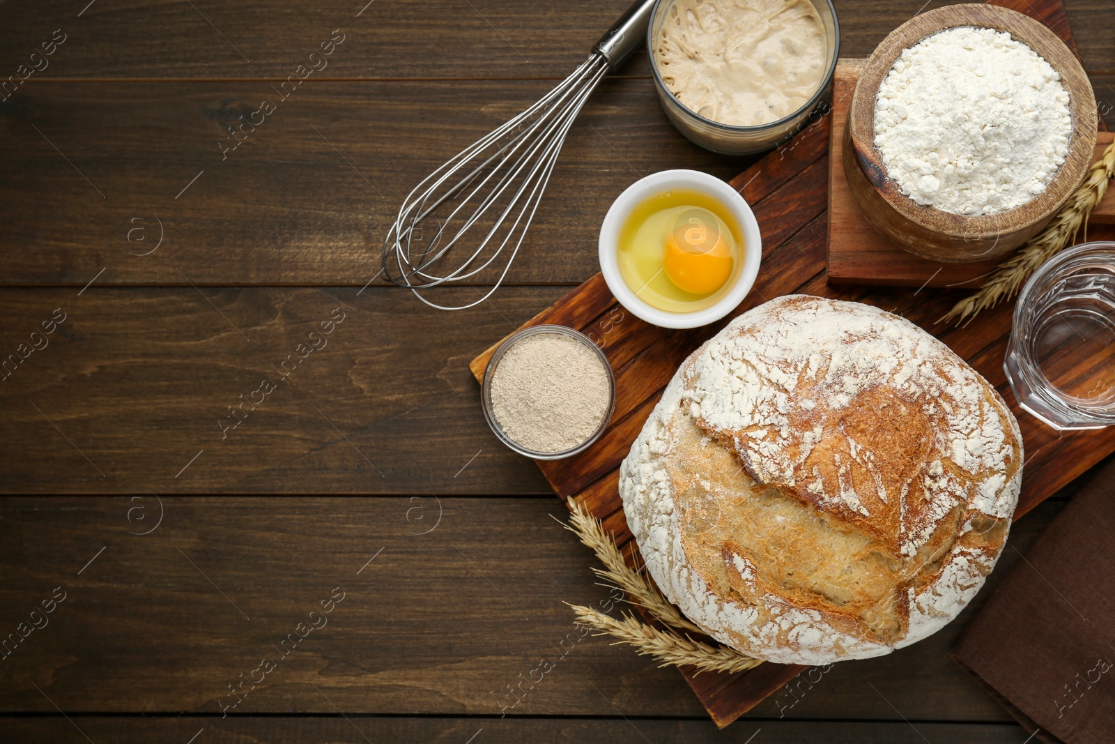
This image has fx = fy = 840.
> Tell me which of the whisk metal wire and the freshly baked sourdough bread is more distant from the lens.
The whisk metal wire
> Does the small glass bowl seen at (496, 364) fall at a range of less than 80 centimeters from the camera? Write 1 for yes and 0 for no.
1
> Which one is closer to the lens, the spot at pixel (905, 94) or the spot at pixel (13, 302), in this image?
The spot at pixel (905, 94)
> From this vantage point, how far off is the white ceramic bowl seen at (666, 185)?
48.3 centimeters
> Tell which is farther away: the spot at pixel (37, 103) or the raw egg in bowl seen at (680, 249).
The spot at pixel (37, 103)
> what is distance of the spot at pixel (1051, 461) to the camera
48.4 centimeters
